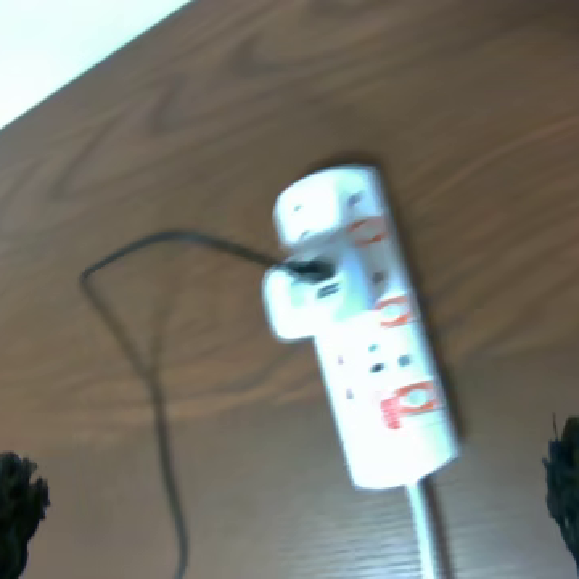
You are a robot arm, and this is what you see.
Input: how far is the white adapter in front of gripper along the direction its pointing
Use cm. A rough figure will do. Say it as you would aloud.
Output: twenty centimetres
Input: How far do I need to slide sideways to line up with the white adapter? Use cm. A rough figure will do. Say it as you would aloud.
Output: right: five centimetres
